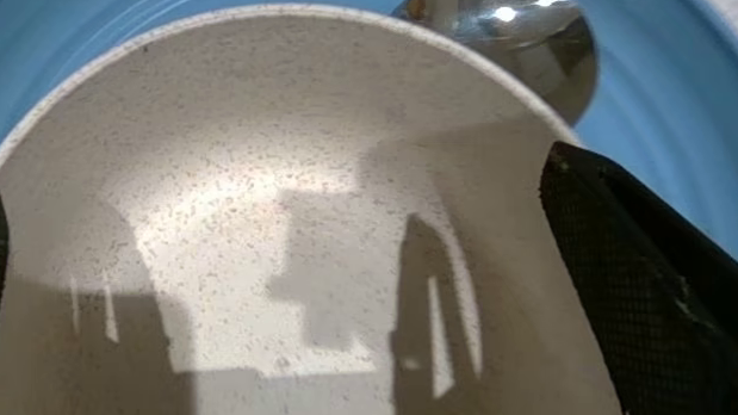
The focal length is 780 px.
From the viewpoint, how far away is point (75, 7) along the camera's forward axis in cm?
18.4

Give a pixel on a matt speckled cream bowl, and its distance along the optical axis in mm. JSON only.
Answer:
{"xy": [293, 341], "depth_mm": 171}

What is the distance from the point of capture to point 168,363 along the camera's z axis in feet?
0.538

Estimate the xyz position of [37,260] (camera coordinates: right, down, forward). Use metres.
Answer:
(-0.066, 0.011, 0.145)

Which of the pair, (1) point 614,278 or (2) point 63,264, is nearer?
(1) point 614,278

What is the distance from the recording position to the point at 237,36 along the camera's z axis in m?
0.142

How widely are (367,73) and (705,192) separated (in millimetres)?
91

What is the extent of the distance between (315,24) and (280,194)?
0.049 meters

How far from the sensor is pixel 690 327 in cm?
9.0

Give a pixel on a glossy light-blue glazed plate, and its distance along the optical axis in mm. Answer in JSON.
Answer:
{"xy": [712, 136], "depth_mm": 195}

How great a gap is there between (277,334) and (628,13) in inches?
4.62

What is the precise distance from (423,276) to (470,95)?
4.7cm

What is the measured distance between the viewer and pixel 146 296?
16.7cm

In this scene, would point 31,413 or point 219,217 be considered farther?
point 219,217

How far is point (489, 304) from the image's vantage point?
0.564ft

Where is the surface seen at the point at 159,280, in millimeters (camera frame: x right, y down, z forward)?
(-48, 17, 169)

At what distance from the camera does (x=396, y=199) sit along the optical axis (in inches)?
7.01

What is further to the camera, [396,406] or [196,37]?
[396,406]

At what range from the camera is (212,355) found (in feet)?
0.547
